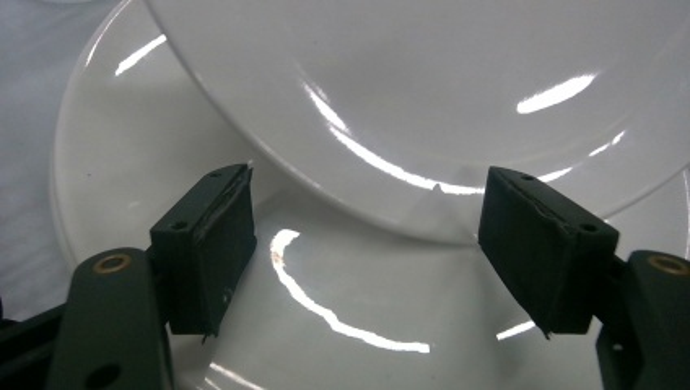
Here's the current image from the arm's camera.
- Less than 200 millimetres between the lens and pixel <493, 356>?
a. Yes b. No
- a. Yes
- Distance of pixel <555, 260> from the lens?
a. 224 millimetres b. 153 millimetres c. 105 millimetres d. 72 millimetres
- d. 72 millimetres
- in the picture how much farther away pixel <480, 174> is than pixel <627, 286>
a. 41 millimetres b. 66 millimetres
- a. 41 millimetres
